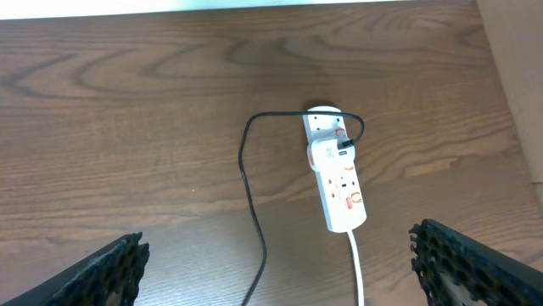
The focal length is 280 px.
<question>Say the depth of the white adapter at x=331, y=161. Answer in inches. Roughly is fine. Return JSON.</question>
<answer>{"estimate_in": 16}</answer>
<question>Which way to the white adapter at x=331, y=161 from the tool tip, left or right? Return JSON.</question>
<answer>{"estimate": "right"}</answer>
